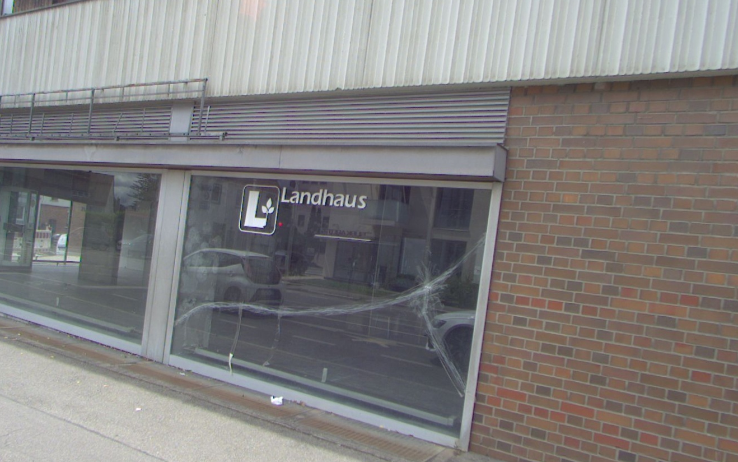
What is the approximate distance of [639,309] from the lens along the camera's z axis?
4291 mm

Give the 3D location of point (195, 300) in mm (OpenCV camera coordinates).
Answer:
(-2156, 821, 6631)

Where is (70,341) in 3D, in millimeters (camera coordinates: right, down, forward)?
(-3953, 1394, 6881)

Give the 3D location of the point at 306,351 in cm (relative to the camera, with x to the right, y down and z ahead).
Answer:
(-94, 171, 800)

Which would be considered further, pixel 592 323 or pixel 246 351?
pixel 246 351

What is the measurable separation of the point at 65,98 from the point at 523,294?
6.60 m

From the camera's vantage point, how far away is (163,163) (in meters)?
6.16

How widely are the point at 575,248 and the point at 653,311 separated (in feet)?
2.26

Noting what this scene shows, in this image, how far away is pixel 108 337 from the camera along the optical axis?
678cm

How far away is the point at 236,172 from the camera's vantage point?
6.02 metres

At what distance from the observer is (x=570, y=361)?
4.46 metres

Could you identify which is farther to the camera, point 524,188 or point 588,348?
point 524,188

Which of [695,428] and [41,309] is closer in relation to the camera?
[695,428]

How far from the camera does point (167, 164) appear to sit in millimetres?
6132

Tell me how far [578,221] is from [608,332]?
0.85 meters

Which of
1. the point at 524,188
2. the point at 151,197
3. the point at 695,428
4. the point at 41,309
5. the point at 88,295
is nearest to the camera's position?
the point at 695,428

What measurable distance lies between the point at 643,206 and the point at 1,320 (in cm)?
835

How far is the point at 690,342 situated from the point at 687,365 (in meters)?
0.16

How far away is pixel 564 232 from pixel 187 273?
421cm

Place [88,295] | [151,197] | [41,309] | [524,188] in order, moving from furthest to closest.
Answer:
[151,197] → [88,295] → [41,309] → [524,188]

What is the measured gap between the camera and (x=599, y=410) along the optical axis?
14.1 ft

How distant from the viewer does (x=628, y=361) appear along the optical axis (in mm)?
4281

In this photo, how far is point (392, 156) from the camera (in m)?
4.89
